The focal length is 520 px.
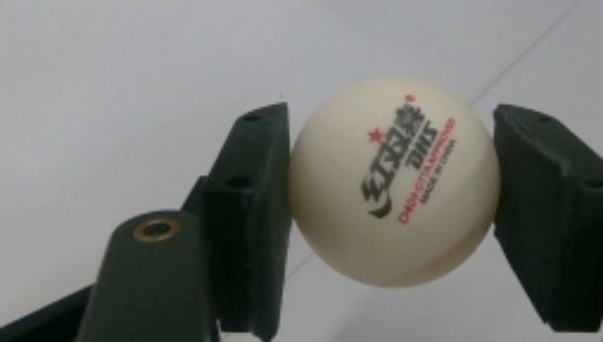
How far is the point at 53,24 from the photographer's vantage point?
0.23m

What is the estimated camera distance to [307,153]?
0.10 metres

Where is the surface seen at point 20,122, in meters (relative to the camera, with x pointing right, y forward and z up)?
(-0.104, 0.205, 0.018)

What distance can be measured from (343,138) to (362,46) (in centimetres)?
14.2

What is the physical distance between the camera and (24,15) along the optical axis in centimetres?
23.7

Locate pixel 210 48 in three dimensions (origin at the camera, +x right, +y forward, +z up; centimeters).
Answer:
(-3.8, 22.9, 5.2)

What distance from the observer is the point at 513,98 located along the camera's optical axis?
0.22 m

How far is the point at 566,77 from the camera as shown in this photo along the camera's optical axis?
0.23 metres

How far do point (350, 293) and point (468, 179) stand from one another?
8.1cm

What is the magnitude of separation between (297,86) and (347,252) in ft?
0.42

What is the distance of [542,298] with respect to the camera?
8.7 cm

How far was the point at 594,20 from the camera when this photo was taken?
0.823ft

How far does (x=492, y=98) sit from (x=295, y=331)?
131 millimetres

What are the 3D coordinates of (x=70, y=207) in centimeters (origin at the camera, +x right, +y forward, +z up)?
(-7.8, 18.4, -1.3)

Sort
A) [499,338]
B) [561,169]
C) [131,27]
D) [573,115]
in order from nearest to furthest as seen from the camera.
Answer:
[561,169] → [499,338] → [573,115] → [131,27]

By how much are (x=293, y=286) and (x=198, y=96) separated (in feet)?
0.29

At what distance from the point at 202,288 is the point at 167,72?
0.17m

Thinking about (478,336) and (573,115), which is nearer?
(478,336)

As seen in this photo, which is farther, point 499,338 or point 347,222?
point 499,338

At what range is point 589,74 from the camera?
22.9 centimetres

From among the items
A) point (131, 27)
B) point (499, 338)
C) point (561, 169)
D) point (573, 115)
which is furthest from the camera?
point (131, 27)

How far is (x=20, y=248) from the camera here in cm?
17.6
